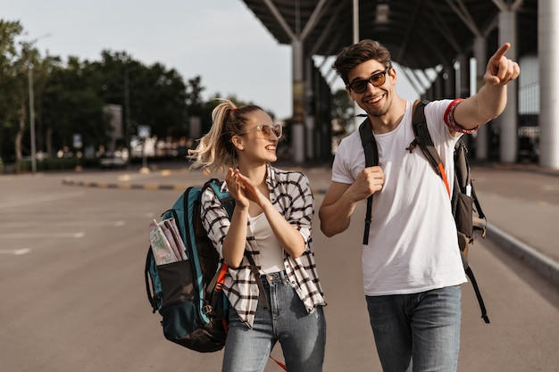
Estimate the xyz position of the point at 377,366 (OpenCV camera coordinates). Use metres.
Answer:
(0.65, 1.20, 4.70)

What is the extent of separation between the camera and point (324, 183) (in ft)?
83.9

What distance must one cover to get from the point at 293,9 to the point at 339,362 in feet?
163

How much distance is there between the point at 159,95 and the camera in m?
71.4

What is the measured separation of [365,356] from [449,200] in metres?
2.46

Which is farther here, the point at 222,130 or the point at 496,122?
the point at 496,122

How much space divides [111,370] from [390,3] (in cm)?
5823

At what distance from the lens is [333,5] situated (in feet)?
183

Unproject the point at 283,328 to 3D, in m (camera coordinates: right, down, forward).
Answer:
(0.02, 0.56, 2.76)

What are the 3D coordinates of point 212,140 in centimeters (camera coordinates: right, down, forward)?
(-28, -19, 295)

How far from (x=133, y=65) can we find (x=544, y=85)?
155 feet

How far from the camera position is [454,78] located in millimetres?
70625

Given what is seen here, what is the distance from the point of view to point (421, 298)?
2.70 m

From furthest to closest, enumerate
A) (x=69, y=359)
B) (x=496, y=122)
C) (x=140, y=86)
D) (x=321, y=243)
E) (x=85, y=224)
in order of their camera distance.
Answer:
(x=140, y=86)
(x=496, y=122)
(x=85, y=224)
(x=321, y=243)
(x=69, y=359)

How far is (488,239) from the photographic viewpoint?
11.3 metres

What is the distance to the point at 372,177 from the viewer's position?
2.63 m

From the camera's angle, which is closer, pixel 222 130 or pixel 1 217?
pixel 222 130

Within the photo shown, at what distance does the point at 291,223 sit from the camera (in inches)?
110

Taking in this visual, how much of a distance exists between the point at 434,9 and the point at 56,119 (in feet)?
106

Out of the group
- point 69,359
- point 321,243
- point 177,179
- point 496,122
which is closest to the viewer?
point 69,359

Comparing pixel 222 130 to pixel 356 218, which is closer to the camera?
pixel 222 130

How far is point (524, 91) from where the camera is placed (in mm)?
68625

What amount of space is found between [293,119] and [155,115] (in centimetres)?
2279
